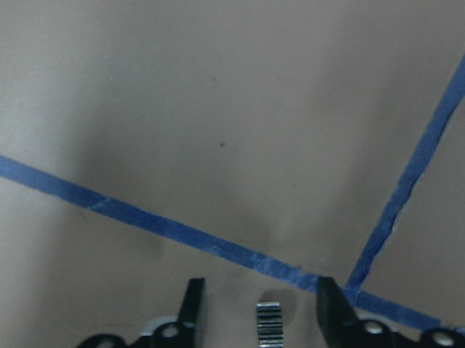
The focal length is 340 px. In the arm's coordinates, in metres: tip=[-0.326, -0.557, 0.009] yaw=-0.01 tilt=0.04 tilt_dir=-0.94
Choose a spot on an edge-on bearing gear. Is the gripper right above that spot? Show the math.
Edge-on bearing gear: at (269, 325)
Where the gripper would land: (257, 278)
Gap right in the picture ≈ 0.006 m
Gap up in the picture ≈ -0.026 m
Picture right, in the arm's axes = (cos(yaw), sin(yaw)) = (cos(-0.01), sin(-0.01)) = (1.000, -0.010)
Picture up, in the arm's axes = (-sin(yaw), cos(yaw)) = (0.010, 1.000)
Move = gap right × picture right + gap up × picture up = 0.006 × (1.000, -0.010) + (-0.026) × (0.010, 1.000) = (0.006, -0.026) m
New position = tip + move = (-0.326, -0.557) + (0.006, -0.026) = (-0.320, -0.583) m
Length of the move = √(0.006² + (-0.026)²) = 0.027 m
Lined up (within 0.02 m)? 0.027 ≥ 0.02, so no
